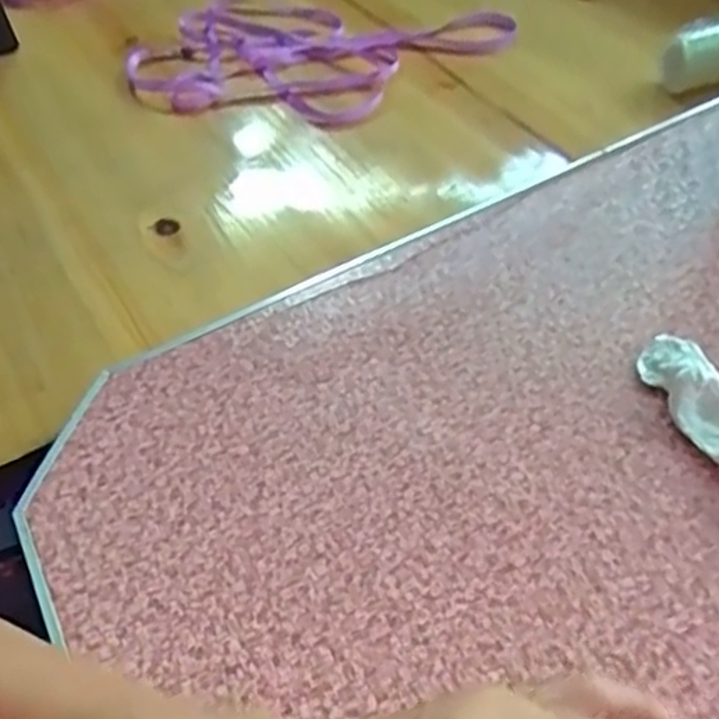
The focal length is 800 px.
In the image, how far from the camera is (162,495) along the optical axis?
0.418 metres

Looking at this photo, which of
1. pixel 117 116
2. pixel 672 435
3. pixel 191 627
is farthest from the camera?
pixel 117 116

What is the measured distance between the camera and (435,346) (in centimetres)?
46.8

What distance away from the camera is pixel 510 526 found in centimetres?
38.8

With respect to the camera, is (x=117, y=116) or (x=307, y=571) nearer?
(x=307, y=571)

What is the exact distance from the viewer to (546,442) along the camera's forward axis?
1.369ft

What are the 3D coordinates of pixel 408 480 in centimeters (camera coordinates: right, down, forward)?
(2.5, 6.2, 41.0)

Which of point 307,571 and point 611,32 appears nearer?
point 307,571

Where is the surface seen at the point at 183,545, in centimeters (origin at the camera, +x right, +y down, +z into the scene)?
(-8.6, 9.1, 39.8)

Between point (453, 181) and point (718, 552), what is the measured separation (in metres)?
0.415

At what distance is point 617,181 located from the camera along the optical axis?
0.546 metres

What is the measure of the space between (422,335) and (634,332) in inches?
4.86

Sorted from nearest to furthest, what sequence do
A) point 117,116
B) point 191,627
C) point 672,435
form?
1. point 191,627
2. point 672,435
3. point 117,116

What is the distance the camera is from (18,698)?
28.0 centimetres

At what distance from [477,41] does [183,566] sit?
54.5 centimetres

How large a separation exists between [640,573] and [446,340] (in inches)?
6.69

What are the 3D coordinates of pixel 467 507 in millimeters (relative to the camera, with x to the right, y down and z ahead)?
(54, 74, 397)

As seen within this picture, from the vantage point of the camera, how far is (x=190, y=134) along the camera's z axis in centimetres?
67.1

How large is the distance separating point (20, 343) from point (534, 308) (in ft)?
1.117

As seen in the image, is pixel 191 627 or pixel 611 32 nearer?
pixel 191 627

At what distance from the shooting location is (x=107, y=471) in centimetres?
43.2

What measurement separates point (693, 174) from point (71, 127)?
1.618 feet

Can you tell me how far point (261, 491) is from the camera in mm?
415
